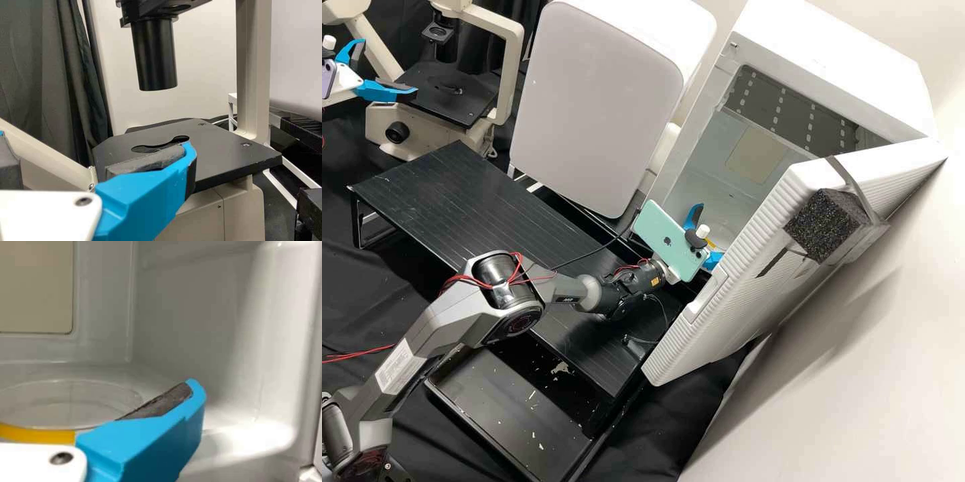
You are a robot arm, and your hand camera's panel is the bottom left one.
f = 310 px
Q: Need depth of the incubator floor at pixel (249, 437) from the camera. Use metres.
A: Approx. 0.180 m
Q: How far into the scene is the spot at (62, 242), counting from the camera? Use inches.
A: Approx. 13.1 in
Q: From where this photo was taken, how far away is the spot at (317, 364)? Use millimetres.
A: Approx. 172 mm
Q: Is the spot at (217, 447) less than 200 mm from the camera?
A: Yes
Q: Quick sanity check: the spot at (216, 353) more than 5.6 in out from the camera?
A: Yes
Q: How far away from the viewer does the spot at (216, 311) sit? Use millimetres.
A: Approx. 240 mm
